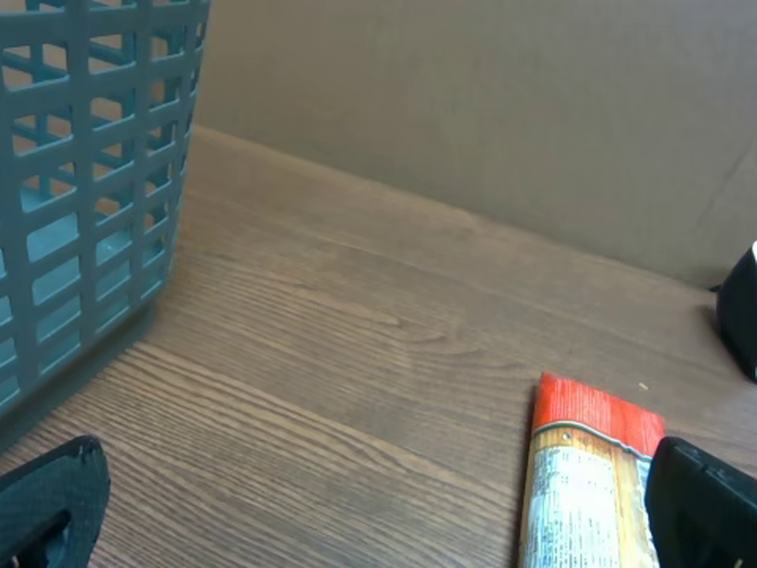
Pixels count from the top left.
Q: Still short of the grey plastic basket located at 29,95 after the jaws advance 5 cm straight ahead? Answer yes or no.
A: yes
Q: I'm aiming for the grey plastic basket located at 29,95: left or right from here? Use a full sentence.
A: Aligning the TCP with the grey plastic basket located at 29,95 requires a shift to the left.
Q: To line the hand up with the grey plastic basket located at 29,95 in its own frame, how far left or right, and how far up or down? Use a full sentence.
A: The alignment correction needed for the grey plastic basket located at 29,95 in the gripper's own frame is 11.3 cm left and 5.5 cm up.
